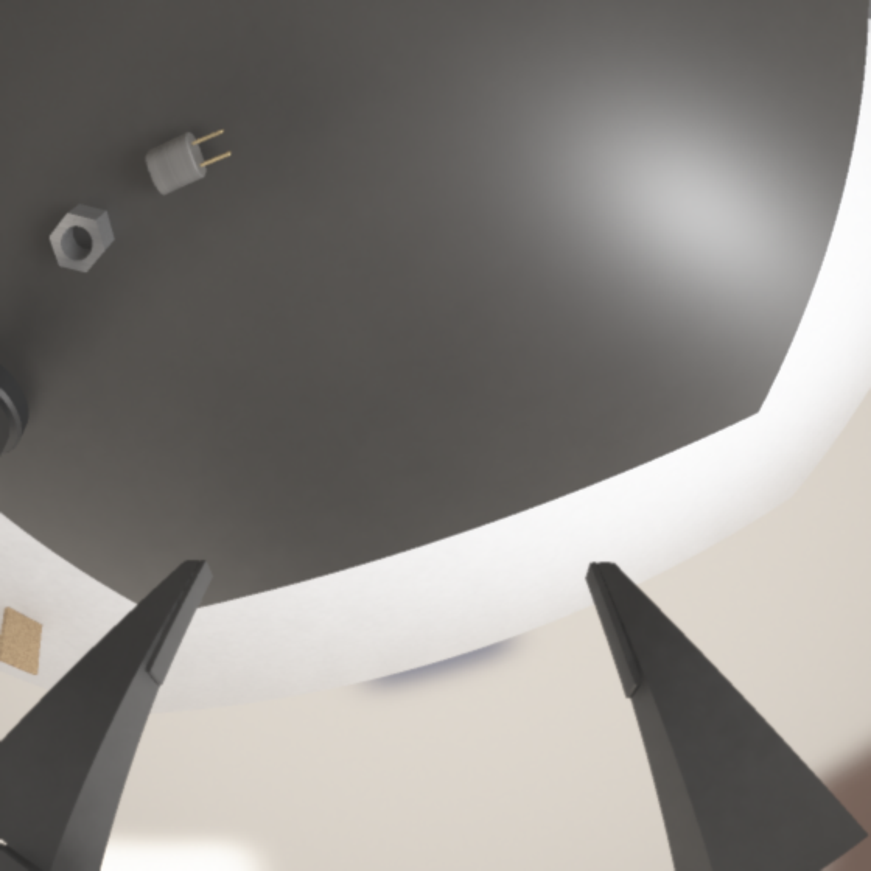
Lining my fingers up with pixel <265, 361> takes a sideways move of 10.4 cm to the left.
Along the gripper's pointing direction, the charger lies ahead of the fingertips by 13.0 cm.
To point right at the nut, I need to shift 19.3 cm to the left and 8.8 cm up.
